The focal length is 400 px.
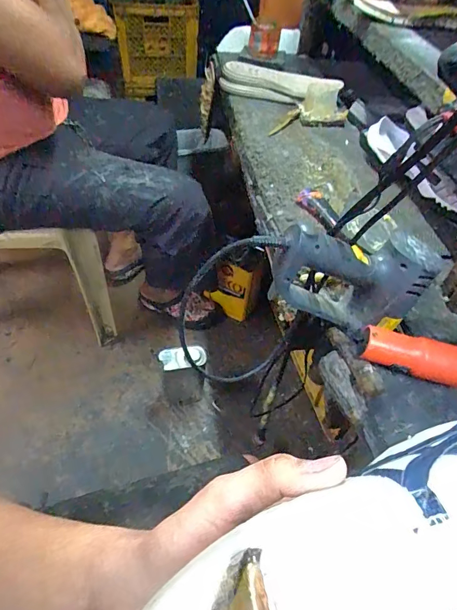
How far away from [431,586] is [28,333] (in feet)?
4.195

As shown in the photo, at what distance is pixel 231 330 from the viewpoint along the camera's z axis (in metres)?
1.239

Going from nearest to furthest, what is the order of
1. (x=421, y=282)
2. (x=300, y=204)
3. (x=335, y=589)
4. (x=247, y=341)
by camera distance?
(x=335, y=589) < (x=421, y=282) < (x=300, y=204) < (x=247, y=341)

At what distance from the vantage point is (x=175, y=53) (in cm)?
175.6

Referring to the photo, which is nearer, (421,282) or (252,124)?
(421,282)

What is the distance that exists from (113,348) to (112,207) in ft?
1.692

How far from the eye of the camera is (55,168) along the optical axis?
2.630 ft

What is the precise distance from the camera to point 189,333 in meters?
1.243

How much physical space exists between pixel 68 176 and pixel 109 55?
45.91 inches

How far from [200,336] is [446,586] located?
108.2 centimetres

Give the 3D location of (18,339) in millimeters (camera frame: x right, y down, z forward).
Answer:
(-637, 105, 1203)

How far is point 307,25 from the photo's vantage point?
41.67 inches

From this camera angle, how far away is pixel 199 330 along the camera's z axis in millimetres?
1246

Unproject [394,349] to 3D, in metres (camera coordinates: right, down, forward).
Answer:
(0.186, 0.050, 0.444)

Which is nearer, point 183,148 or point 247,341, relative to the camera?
point 247,341

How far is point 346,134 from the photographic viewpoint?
83.2 cm

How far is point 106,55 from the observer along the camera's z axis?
1.664 metres

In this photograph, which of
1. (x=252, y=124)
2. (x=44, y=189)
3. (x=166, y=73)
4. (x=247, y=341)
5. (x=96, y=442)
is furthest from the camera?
(x=166, y=73)

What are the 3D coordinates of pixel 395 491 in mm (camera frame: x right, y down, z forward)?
(76, 85, 181)

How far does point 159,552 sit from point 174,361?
0.772m

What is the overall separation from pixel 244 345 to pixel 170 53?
1366mm

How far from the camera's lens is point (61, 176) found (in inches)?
31.39

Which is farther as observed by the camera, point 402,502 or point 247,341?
point 247,341
